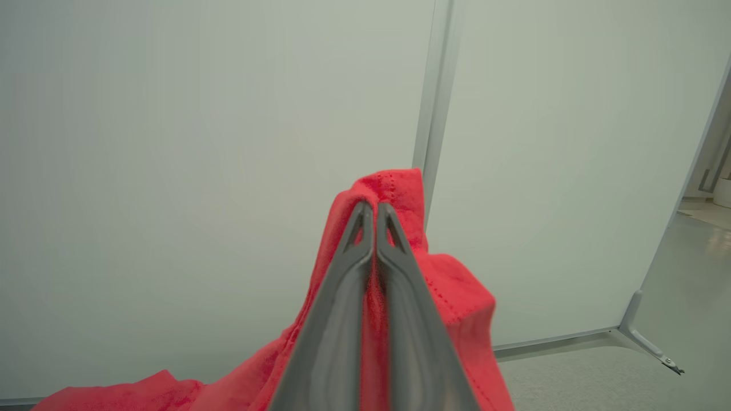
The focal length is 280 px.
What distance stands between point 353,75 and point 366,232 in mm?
494

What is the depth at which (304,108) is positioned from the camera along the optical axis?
1.691ft

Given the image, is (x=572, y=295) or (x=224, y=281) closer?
(x=224, y=281)

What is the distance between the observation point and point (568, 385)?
0.429 m

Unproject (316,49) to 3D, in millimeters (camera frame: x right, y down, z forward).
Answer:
(-85, -261, 492)

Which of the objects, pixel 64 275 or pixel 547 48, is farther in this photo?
pixel 547 48

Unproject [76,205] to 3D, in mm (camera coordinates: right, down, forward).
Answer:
(-507, 15, 470)

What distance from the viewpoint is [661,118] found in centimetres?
73.9

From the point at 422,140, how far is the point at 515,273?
1.589ft

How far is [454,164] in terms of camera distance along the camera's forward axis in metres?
0.633

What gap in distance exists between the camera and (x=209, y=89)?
1.544ft

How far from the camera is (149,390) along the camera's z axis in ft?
1.039

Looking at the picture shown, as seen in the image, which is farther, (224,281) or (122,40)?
(224,281)

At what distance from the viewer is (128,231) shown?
0.502 m

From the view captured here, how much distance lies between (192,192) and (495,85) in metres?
0.647

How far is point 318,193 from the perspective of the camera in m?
0.568

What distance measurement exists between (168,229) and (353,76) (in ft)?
1.475

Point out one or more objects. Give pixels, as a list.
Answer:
- garment [450, 291]
